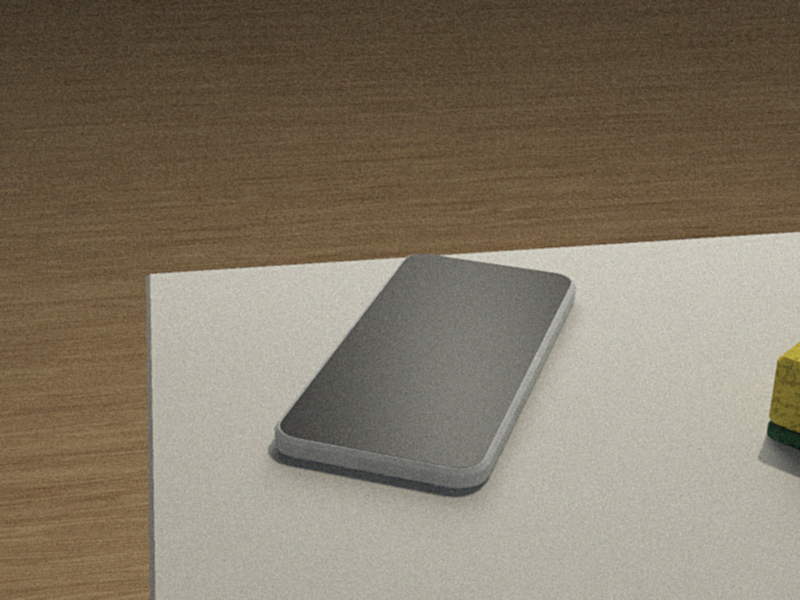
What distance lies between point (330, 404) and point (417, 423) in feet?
0.108

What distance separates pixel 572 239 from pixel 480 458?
1.675 metres

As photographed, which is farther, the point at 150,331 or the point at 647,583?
the point at 150,331

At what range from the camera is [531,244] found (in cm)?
209.9

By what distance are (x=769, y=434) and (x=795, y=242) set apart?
0.173 metres

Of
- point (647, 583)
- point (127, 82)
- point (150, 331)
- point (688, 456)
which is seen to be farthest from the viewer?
point (127, 82)

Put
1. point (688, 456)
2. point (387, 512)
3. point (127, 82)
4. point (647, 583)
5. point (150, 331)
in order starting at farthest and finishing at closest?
point (127, 82), point (150, 331), point (688, 456), point (387, 512), point (647, 583)

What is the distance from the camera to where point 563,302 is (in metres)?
0.565

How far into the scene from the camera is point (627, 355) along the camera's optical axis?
21.37 inches

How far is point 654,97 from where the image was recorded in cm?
270.6

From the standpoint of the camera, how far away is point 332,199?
224.6 cm

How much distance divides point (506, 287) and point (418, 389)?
0.297 ft

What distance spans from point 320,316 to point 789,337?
0.188 meters

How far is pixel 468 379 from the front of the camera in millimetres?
509

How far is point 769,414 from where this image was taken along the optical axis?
0.487 metres

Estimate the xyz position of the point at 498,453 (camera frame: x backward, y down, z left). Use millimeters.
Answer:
(-475, 52, -33)

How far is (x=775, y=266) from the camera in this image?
61.5 cm

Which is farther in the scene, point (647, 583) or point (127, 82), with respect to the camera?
point (127, 82)

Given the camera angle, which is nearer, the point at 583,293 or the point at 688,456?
the point at 688,456

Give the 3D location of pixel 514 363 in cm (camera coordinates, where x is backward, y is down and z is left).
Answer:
(-52.0, 2.4, -4.2)

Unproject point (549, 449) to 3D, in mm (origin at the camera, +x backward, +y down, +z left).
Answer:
(-483, 52, -52)

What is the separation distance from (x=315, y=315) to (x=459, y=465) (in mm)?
133

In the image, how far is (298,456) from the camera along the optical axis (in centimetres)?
47.4
